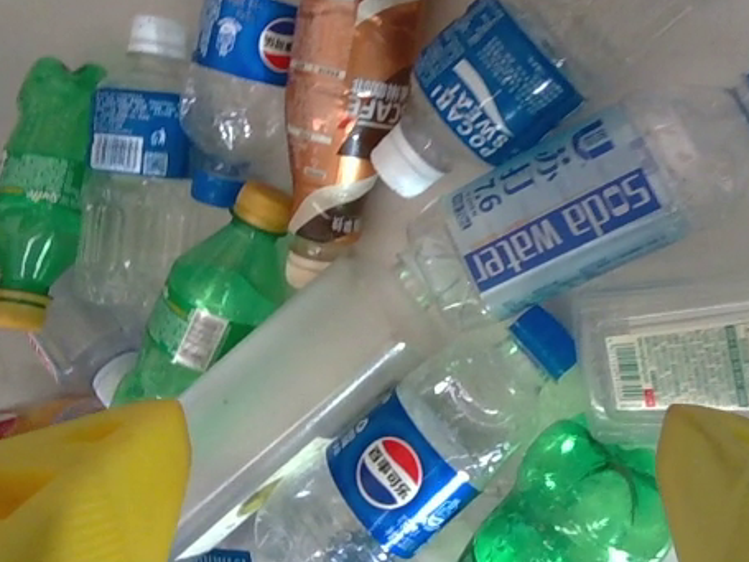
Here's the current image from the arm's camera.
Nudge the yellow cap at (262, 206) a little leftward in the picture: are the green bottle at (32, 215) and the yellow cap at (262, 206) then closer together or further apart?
closer together

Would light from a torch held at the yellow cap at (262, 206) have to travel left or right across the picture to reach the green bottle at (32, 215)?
left

